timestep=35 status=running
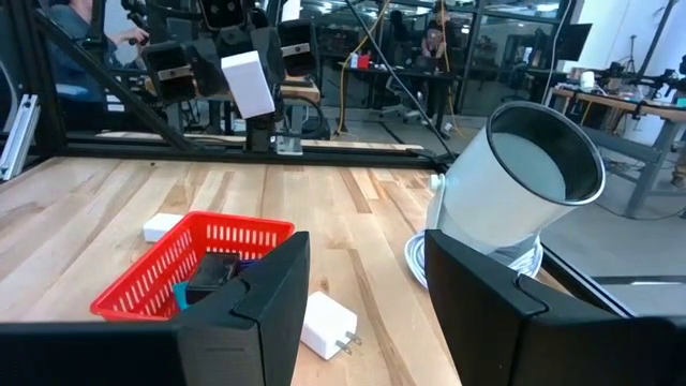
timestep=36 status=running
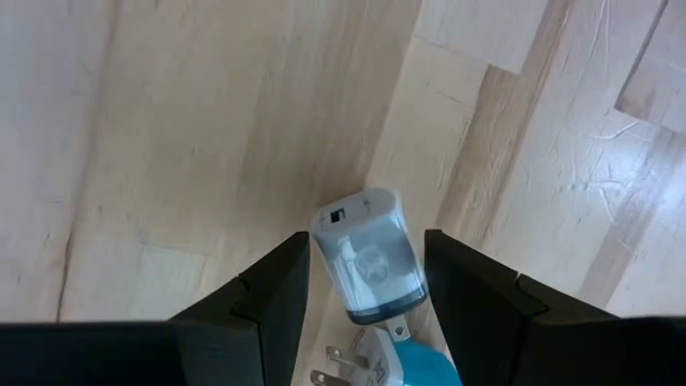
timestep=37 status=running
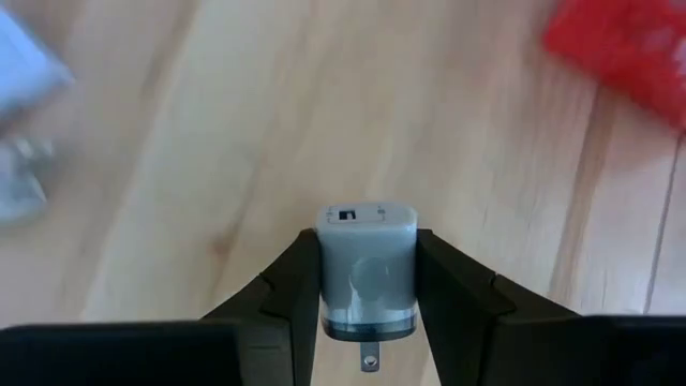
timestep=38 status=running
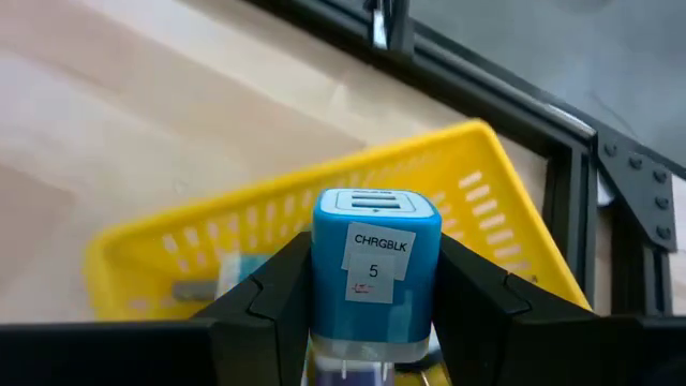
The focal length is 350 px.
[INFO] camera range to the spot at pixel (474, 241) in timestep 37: 148 millimetres
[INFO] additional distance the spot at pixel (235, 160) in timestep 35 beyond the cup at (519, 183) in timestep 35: 400 millimetres
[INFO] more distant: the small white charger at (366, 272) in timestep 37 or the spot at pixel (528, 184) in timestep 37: the spot at pixel (528, 184) in timestep 37
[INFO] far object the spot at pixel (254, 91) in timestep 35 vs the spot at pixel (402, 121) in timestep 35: the spot at pixel (402, 121) in timestep 35
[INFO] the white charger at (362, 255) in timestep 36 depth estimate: 110 millimetres
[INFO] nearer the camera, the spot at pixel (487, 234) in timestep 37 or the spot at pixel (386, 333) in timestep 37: the spot at pixel (386, 333) in timestep 37
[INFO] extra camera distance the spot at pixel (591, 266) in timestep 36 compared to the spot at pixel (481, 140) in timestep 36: 24 millimetres
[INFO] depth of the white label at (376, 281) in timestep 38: 86 millimetres
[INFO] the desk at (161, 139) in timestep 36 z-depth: 115 millimetres
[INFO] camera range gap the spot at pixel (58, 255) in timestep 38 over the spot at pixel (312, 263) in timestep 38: 52 millimetres
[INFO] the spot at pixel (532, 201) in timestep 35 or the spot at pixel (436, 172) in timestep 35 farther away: the spot at pixel (436, 172) in timestep 35
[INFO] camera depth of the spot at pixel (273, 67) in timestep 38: 200 millimetres
